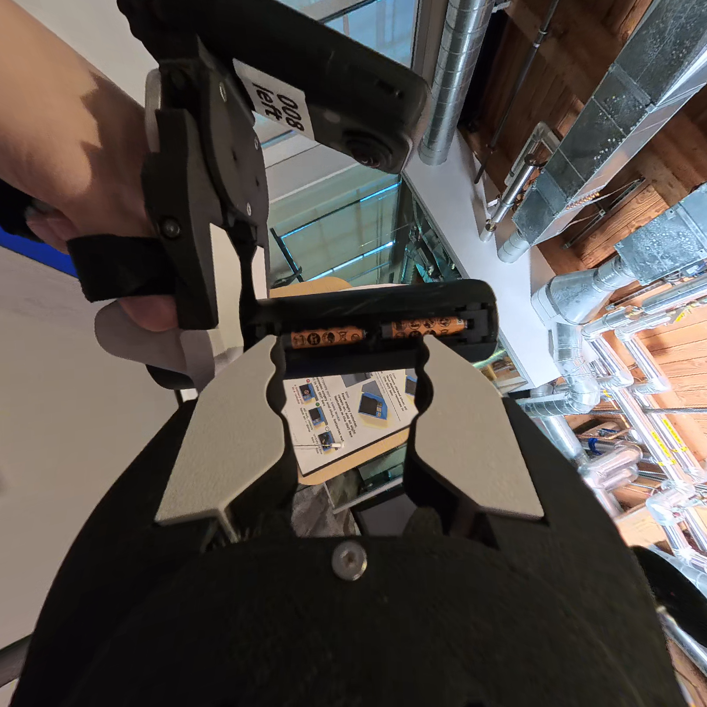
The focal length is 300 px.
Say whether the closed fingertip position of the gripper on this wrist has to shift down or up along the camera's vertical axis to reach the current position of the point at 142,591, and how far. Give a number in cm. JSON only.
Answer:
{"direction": "down", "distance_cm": 4.6}

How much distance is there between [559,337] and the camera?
258.3 cm

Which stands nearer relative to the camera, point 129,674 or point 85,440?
point 129,674

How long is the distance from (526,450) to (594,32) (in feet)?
10.697

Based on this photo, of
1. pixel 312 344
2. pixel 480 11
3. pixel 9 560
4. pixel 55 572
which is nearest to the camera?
pixel 312 344

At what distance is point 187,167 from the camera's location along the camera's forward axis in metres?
0.097

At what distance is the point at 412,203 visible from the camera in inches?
162.04

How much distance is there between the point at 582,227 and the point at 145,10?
3559 mm

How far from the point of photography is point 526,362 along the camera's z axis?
2.720m

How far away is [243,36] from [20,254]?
0.386 m

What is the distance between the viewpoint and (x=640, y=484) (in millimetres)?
2760

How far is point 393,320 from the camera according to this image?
0.477 feet

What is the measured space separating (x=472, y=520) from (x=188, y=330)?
0.374ft

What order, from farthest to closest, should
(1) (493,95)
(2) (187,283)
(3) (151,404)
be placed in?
(1) (493,95) > (3) (151,404) > (2) (187,283)

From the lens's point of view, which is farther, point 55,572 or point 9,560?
point 55,572

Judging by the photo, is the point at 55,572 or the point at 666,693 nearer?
the point at 666,693

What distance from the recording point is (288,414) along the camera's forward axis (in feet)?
1.539

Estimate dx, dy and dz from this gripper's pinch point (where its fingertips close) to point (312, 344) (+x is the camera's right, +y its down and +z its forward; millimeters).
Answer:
(-19, 2, 3)

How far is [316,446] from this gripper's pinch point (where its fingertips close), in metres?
0.358

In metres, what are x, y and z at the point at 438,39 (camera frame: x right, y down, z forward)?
(0.795, -2.932, 2.768)

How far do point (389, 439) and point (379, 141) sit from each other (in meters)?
0.444

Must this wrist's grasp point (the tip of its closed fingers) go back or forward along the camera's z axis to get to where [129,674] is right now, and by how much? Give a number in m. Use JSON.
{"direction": "back", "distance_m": 0.106}

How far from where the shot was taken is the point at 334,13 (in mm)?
2343

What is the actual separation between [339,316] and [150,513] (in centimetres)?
10.4

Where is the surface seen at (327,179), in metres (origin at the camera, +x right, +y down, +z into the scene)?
(-0.292, -1.961, 3.336)

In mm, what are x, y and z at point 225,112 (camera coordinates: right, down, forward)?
(-50, -95, 117)

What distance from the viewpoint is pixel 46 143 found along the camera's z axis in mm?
96
